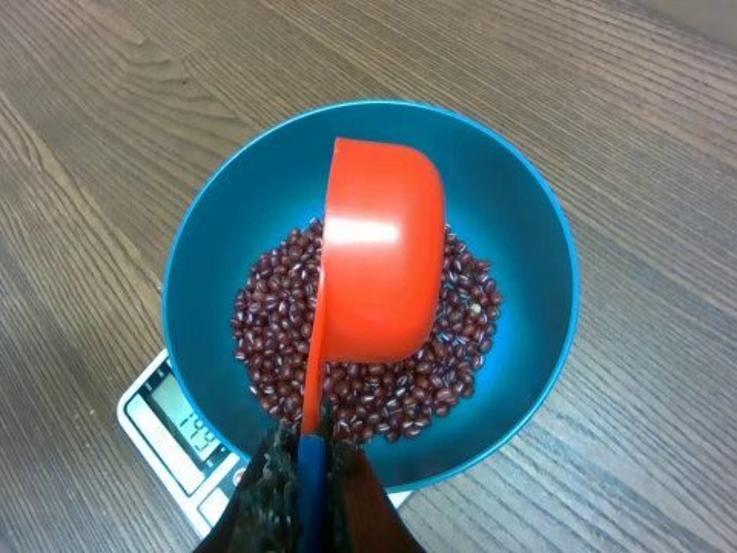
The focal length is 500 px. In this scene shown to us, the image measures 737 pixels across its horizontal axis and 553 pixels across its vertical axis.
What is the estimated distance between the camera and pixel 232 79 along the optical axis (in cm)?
38.3

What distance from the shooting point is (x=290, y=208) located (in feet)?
0.88

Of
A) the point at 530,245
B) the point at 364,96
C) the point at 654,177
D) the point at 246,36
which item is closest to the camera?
the point at 530,245

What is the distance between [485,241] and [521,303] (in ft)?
0.12

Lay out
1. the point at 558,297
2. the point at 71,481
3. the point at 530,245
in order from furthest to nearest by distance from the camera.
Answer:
the point at 71,481 > the point at 530,245 > the point at 558,297

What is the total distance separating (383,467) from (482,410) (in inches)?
1.96

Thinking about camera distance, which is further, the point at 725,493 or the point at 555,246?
the point at 725,493

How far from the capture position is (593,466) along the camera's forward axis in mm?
262

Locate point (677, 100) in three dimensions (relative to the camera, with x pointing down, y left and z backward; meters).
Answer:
(-0.113, -0.197, -0.334)

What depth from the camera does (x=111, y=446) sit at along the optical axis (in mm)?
289

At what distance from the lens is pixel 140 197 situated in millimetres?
352

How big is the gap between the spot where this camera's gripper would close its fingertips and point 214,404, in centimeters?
12.2

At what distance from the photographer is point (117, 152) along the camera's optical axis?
0.37 metres

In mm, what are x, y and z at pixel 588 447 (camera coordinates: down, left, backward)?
(88, -112, -266)

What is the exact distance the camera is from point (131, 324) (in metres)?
0.32

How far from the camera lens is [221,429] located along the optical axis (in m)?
0.19

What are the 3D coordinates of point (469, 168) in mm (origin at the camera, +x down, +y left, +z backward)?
(-51, -46, -237)

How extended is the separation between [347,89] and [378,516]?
34.8cm

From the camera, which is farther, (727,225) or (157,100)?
(157,100)

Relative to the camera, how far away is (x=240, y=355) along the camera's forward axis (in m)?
0.24

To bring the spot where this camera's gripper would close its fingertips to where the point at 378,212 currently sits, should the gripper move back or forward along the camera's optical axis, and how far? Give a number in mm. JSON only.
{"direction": "forward", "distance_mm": 27}

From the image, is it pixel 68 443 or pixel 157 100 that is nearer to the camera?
pixel 68 443

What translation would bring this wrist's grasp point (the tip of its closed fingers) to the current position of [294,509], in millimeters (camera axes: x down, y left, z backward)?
(-4, 1, 31)

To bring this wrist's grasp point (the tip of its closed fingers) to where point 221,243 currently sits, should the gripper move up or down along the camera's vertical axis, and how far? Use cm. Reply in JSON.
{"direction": "up", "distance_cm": 5.1}

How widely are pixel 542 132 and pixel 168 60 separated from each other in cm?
30.0

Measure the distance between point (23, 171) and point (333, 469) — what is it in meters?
0.42

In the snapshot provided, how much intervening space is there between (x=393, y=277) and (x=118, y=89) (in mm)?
378
